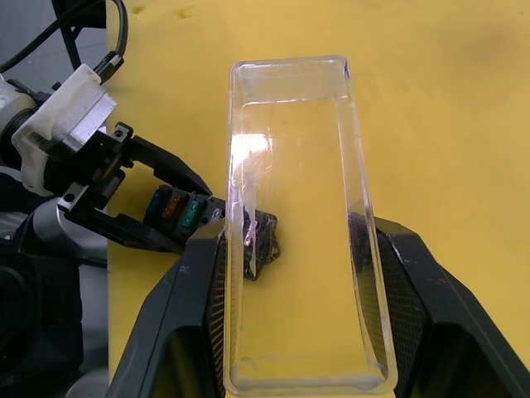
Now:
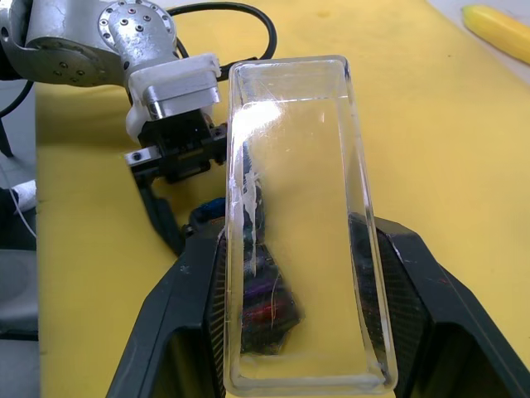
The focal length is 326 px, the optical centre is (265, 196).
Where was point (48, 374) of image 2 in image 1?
[116, 291]
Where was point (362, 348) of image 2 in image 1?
moved
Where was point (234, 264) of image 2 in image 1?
moved
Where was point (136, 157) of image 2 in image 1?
moved
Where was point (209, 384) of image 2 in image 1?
on the gripper
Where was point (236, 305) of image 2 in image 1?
moved
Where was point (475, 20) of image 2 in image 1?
out of view
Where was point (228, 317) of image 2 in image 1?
moved
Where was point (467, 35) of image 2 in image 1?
out of view
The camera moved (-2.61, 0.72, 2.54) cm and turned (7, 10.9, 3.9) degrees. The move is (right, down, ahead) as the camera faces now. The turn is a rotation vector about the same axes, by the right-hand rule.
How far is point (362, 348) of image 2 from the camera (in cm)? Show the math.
Same point in image 1: it moved, so can't triangulate
Estimated depth ~ 7.0 cm
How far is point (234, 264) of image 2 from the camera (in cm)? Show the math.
Same point in image 1: it moved, so can't triangulate
Estimated depth ~ 8.0 cm
